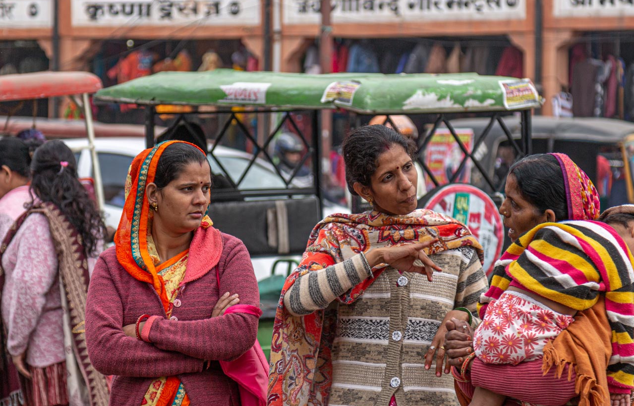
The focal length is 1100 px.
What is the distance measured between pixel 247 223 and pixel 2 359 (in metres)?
2.33

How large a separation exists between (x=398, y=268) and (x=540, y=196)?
0.49 metres

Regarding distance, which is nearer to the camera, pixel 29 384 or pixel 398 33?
pixel 29 384

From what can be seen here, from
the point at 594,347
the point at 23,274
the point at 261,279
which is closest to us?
the point at 594,347

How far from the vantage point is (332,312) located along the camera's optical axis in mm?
3320

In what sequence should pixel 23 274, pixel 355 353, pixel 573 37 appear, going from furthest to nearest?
pixel 573 37 → pixel 23 274 → pixel 355 353

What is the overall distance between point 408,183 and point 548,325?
676 mm

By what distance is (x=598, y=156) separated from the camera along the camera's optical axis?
14.2 m

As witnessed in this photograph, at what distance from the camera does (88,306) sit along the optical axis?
10.8 feet

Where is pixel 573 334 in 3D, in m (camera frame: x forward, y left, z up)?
(2.67, -0.63, -0.32)

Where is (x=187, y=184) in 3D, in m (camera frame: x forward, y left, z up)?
(3.29, 0.38, 0.05)

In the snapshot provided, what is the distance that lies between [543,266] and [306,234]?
15.4 ft

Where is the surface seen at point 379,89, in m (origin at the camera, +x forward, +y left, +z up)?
(5.99, -0.34, 0.62)

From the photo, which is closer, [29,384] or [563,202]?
[563,202]

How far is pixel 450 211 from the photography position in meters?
6.45

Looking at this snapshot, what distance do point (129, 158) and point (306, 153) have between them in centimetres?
335

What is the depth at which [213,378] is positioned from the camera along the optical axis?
3294mm

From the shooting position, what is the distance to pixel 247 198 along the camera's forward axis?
316 inches

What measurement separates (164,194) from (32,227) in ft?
6.06

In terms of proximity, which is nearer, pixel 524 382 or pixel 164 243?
pixel 524 382

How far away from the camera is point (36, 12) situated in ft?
77.2

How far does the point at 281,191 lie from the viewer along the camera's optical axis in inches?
300

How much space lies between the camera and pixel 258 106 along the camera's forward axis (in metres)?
6.62
